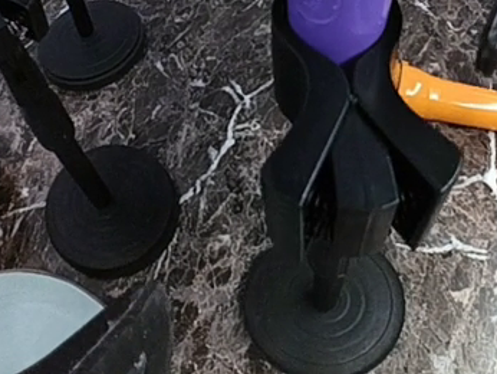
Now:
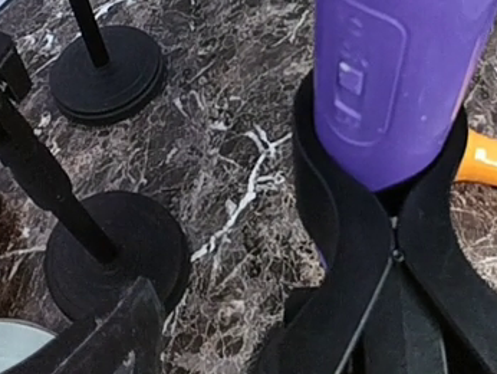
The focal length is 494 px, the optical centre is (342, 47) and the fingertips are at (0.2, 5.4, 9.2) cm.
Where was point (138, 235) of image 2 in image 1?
[131, 182]
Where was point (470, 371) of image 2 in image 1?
[409, 179]
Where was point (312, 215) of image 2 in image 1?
[286, 86]
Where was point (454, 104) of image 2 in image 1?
out of view
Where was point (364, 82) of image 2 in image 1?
out of view
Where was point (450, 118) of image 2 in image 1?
[385, 7]
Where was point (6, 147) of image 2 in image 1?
[22, 87]
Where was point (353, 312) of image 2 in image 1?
[322, 133]
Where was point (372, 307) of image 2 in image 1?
[337, 130]
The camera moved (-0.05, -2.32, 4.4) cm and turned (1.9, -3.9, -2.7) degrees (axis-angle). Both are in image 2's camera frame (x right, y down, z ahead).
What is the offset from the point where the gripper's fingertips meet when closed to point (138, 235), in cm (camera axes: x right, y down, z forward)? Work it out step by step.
Same point in image 1: (131, 182)
Lens distortion: too large to triangulate
Depth by eye ≈ 30.2 cm
Right of the camera ≈ -14.0 cm
Down from the camera ≈ 12.8 cm
From the fingertips = (right, down, depth) - fingertips = (-14.0, 12.8, 30.2) - (0.2, 5.4, 9.2) = (-14.2, 7.4, 21.0) cm
Between the fingers? no
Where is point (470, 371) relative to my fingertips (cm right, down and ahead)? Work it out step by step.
Same point in image 1: (409, 179)
Lens distortion: too large to triangulate
Depth by eye ≈ 7.9 cm
Right of the camera ≈ 2.5 cm
Down from the camera ≈ 6.2 cm
From the fingertips = (right, down, depth) - fingertips = (2.5, 6.2, 7.9) - (0.2, 5.4, 9.2) = (2.3, 0.8, -1.3) cm
Between the fingers? maybe
